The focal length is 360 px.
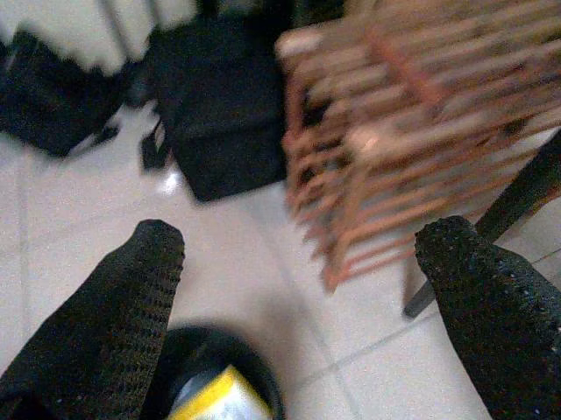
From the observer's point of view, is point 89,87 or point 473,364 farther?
point 89,87

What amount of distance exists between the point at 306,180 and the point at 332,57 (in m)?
0.311

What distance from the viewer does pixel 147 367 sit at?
0.075m

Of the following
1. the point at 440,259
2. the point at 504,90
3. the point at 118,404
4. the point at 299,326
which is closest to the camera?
the point at 118,404

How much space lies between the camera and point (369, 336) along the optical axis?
0.684m

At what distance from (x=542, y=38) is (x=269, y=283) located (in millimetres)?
596

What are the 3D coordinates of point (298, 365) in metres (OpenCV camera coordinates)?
(0.034, 0.297, 0.660)

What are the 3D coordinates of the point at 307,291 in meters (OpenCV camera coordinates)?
(0.056, 0.178, 0.737)

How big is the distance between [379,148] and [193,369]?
18.25 inches

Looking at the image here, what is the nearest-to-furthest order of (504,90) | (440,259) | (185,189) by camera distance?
1. (440,259)
2. (504,90)
3. (185,189)

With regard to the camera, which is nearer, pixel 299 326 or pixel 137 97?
pixel 299 326

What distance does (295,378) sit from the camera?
0.648 metres

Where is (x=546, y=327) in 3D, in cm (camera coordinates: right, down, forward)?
(4.6, 2.1, 6.1)

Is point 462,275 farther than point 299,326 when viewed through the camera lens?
No

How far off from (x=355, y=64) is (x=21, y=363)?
465mm

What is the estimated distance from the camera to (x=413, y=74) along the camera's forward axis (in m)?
0.399

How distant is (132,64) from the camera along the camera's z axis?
104.2 centimetres

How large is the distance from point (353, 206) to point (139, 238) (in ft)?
1.209

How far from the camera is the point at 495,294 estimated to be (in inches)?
2.78

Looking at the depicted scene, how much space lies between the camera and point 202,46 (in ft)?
2.785

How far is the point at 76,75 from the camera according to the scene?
918 mm

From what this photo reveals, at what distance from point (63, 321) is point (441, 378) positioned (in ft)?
2.377

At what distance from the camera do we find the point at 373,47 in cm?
44.6
